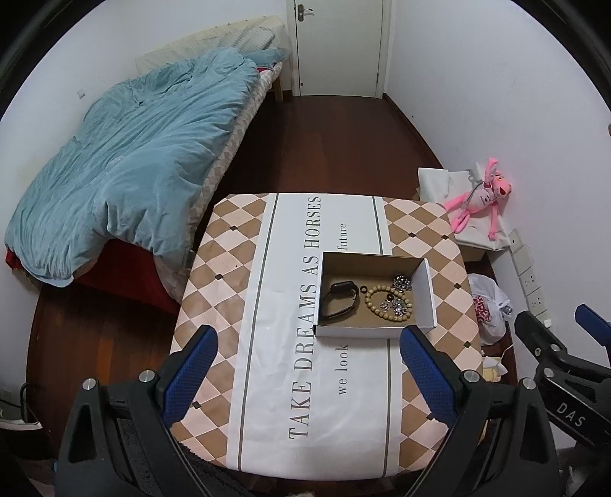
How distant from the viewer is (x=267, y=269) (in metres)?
0.434

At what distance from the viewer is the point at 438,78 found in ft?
3.083

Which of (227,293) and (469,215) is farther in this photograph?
(469,215)

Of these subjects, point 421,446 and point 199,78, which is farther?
point 199,78

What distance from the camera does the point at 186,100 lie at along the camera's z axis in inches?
28.18

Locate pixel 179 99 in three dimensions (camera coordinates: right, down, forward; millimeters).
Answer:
(-605, -756, 785)

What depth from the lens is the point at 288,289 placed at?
1.350 ft

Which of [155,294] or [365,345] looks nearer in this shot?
[365,345]

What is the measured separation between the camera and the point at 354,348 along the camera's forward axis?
1.156ft

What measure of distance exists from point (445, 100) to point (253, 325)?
59.22 inches

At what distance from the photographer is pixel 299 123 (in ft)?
5.295

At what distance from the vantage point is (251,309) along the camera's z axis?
393 mm

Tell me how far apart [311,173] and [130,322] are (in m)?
1.216

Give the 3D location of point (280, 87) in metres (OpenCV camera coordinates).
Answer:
(-0.266, -1.658, 1.803)

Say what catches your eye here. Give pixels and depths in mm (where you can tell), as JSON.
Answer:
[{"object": "open cardboard box", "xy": [376, 331], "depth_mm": 315}, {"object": "bed", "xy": [244, 115], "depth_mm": 852}, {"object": "checkered cloth", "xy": [424, 226], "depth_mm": 480}, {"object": "small dark ring", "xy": [363, 289]}, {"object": "tabletop", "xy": [214, 268], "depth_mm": 437}, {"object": "rumpled blue quilt", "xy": [134, 153], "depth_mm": 413}]

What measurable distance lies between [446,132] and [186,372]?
1.531 m

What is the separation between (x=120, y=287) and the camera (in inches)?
23.61

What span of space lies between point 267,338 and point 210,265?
0.190m
